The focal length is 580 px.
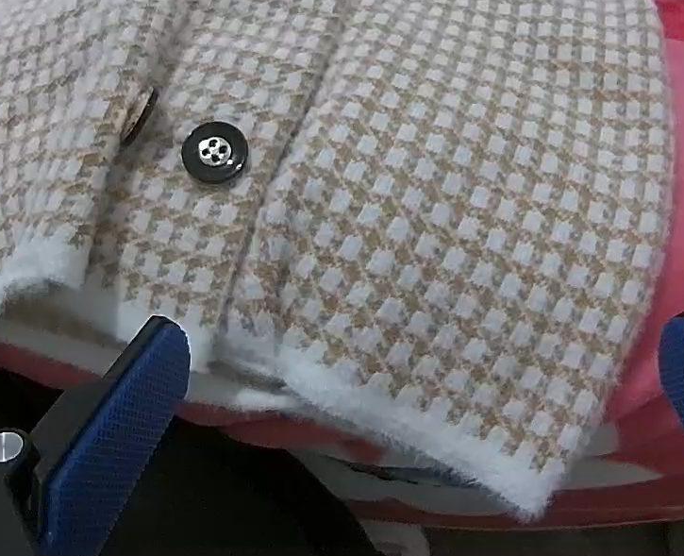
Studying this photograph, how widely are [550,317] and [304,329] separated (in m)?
0.067

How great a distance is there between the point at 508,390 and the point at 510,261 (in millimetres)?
35

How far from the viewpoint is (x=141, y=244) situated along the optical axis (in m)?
0.165

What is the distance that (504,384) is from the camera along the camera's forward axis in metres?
0.152

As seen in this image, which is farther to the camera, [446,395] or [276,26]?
[276,26]

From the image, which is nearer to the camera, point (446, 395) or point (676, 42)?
point (446, 395)

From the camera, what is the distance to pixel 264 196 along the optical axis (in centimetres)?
16.8

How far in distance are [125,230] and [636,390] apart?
15.7cm

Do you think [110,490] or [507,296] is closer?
[110,490]

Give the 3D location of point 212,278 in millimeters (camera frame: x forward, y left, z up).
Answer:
(158, 35, -1)

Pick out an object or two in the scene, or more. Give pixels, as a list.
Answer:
- beige-and-white houndstooth coat [317,73]

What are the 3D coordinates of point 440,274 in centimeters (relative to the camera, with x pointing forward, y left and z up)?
(15.5, -2.6, 0.1)

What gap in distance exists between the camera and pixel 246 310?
158 mm

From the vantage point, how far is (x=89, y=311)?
162 mm

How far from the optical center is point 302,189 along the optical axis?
0.538 ft

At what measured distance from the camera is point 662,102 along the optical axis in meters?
0.171

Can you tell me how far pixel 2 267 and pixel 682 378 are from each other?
0.192 metres

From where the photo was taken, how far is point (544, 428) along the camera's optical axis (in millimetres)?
146
